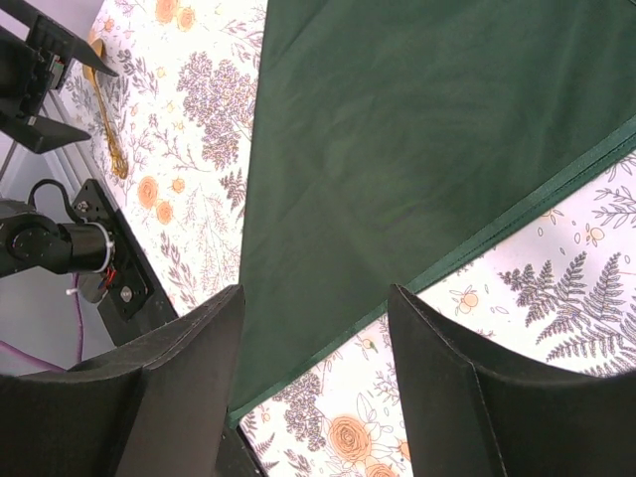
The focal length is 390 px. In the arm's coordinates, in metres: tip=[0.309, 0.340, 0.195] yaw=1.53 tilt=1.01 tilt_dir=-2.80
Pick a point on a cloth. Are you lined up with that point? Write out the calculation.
Cloth: at (422, 126)
Going straight down, the gripper lands at: (433, 273)
Error right in the picture ~ -0.006 m
Error up in the picture ~ 0.114 m
Picture right, in the arm's axes = (cos(yaw), sin(yaw)) = (cos(1.53), sin(1.53)) = (0.041, 0.999)
Picture up, in the arm's axes = (-sin(yaw), cos(yaw)) = (-0.999, 0.041)
Move = error right * picture right + error up * picture up = -0.006 * (0.041, 0.999) + 0.114 * (-0.999, 0.041) = (-0.114, -0.001) m
Goal = tip + move = (0.309, 0.340) + (-0.114, -0.001) = (0.195, 0.339) m
Distance to move = sqrt((-0.114)**2 + (-0.001)**2) = 0.114 m
Lined up (within 0.02 m)? 0.114 >= 0.02, so no
